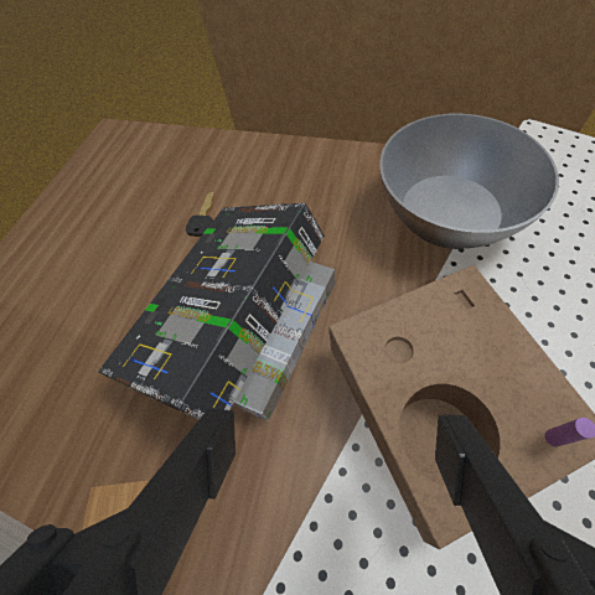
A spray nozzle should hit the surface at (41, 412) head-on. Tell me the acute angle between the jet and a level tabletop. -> Around 90 deg.
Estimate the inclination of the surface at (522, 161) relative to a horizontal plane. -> Around 68 deg.
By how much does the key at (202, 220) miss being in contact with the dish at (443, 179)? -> Around 13.6 cm.
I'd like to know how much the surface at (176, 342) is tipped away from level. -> Around 23 deg.
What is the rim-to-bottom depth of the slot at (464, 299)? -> Around 0.3 cm.
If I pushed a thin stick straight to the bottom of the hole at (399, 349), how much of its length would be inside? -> Around 0.5 cm.
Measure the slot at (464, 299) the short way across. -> Around 0.6 cm.
